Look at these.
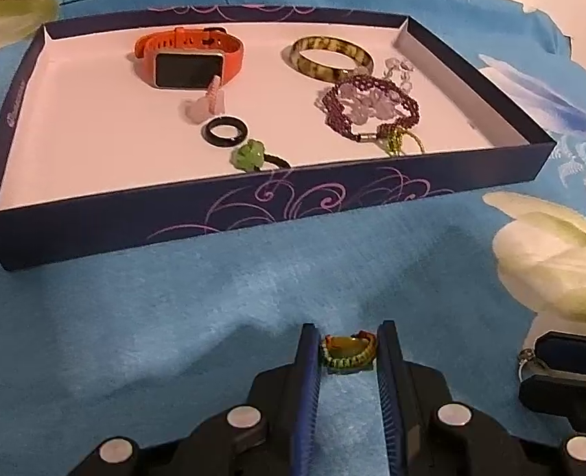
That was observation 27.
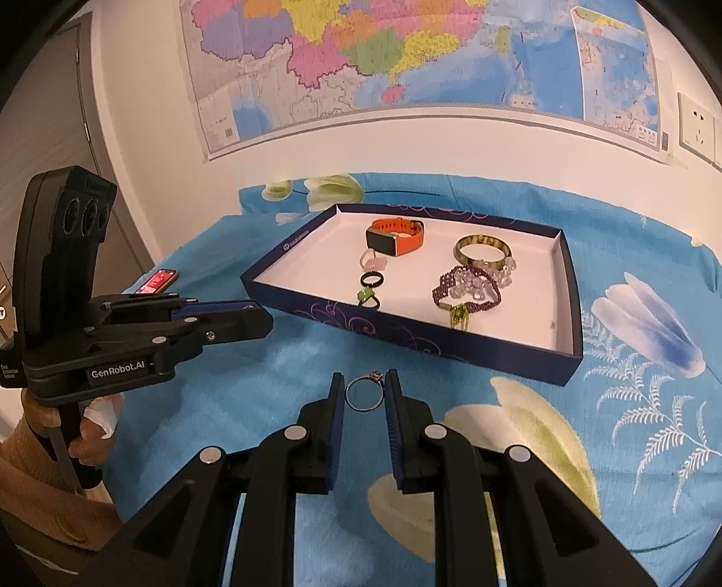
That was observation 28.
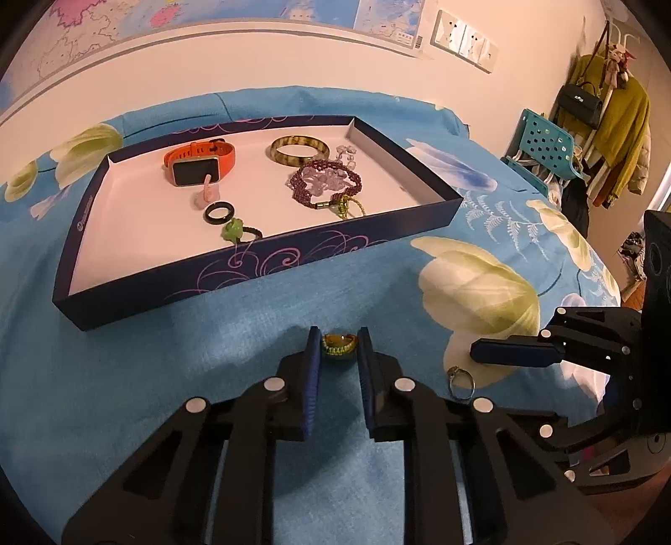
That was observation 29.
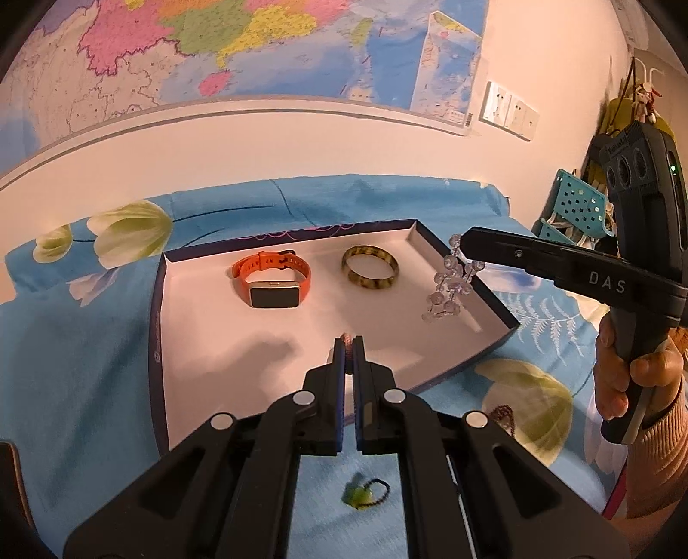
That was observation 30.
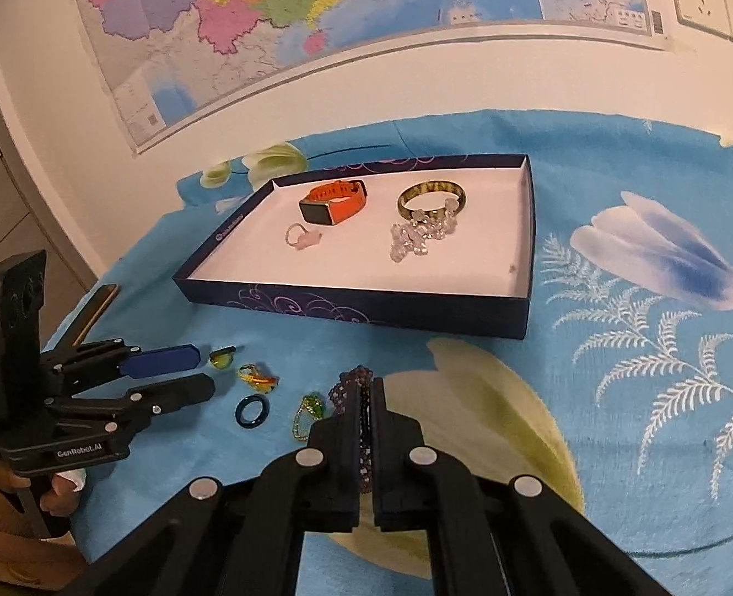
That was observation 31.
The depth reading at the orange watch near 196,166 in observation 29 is 17.7 centimetres.
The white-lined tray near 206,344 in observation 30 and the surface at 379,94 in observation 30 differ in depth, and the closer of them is the white-lined tray near 206,344 in observation 30.
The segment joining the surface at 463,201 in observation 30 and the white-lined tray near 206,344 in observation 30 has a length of 50.6 centimetres.
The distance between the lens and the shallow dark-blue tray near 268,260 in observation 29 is 13.8 centimetres.
